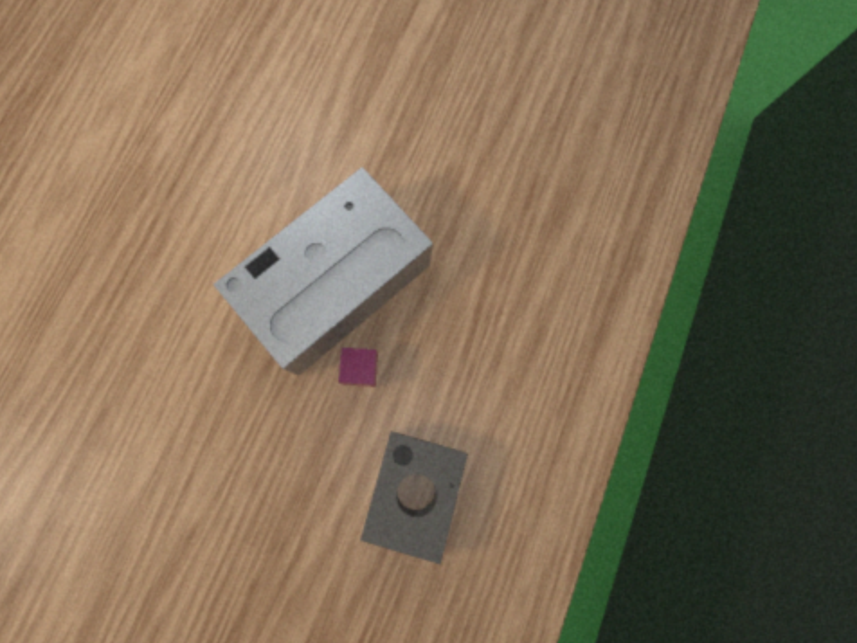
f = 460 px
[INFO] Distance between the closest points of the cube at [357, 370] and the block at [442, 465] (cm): 5
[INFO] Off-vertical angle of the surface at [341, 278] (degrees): 89
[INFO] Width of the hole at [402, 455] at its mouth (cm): 2
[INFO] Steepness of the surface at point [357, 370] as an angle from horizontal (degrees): 0
